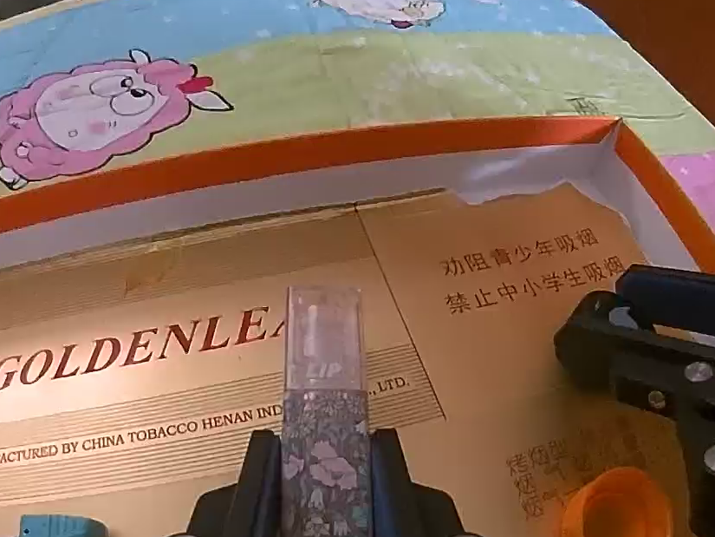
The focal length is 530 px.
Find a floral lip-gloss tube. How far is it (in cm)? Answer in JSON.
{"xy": [326, 449], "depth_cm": 11.5}
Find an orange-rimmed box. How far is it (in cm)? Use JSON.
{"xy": [246, 163], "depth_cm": 16.1}
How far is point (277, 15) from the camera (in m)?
0.28
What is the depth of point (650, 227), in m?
0.17
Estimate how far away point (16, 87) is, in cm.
24.5
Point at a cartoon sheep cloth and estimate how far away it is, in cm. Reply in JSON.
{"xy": [107, 120], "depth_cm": 22.2}
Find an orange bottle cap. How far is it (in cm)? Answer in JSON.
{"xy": [616, 523], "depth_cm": 11.5}
